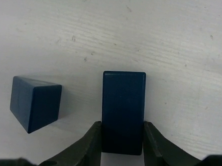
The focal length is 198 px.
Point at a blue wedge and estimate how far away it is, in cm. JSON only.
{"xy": [37, 102], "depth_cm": 13.1}
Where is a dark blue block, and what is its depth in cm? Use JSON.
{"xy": [124, 102], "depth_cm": 13.9}
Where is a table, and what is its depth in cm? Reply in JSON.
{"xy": [202, 51], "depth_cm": 13.6}
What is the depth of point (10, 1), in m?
0.142
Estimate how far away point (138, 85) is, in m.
0.136
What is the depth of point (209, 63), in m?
0.136
